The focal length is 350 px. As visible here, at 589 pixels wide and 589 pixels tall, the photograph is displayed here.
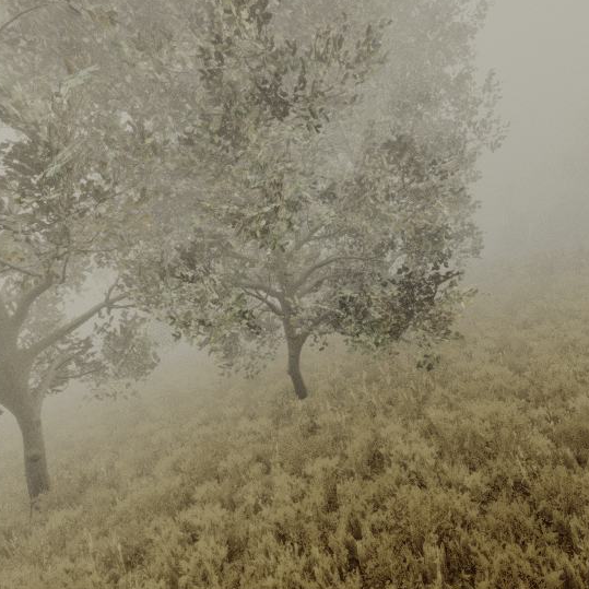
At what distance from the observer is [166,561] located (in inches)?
177

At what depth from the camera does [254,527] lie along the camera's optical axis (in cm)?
490

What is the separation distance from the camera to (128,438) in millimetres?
10859

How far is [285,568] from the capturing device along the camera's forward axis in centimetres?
373

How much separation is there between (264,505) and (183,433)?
4.75 metres

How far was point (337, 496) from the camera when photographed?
207 inches

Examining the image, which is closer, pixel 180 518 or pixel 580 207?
pixel 180 518

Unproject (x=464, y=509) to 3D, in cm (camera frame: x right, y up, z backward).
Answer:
(201, -254, -402)

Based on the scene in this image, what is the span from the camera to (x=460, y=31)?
490 inches

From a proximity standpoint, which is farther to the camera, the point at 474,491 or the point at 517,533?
the point at 474,491

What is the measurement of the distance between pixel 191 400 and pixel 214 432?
13.2ft

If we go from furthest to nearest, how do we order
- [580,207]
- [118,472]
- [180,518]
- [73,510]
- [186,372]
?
[580,207] > [186,372] > [118,472] > [73,510] > [180,518]

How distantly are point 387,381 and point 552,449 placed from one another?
14.2ft

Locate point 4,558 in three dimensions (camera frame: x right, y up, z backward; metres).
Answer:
(-4.70, -4.31, -5.69)

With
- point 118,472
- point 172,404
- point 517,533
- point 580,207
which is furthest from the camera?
point 580,207

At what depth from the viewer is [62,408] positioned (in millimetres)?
17976

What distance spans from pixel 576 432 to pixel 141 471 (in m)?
8.45

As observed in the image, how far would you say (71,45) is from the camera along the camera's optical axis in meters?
5.99

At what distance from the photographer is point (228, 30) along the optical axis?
17.8ft

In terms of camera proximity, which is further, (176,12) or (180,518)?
(176,12)

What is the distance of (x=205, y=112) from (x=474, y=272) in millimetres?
33656

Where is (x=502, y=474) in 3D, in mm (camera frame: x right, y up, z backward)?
(2794, -2431, -4588)

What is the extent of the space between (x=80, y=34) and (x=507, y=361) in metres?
10.9
